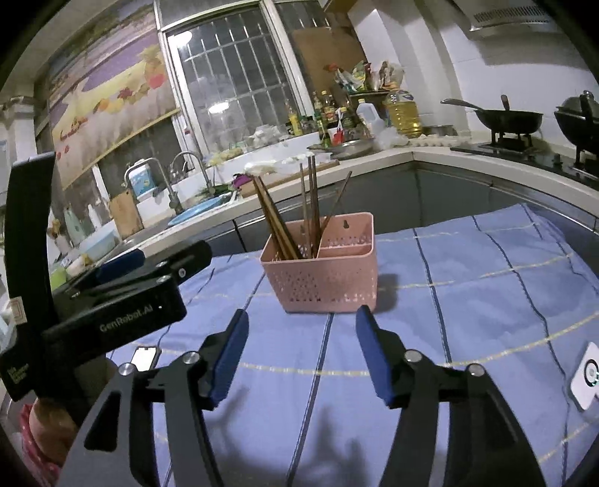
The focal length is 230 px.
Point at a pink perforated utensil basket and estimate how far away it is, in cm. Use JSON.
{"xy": [337, 281], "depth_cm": 30.6}
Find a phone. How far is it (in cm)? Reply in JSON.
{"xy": [144, 359], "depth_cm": 33.5}
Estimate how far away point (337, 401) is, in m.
0.224
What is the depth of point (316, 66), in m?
1.052
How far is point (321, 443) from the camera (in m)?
0.184
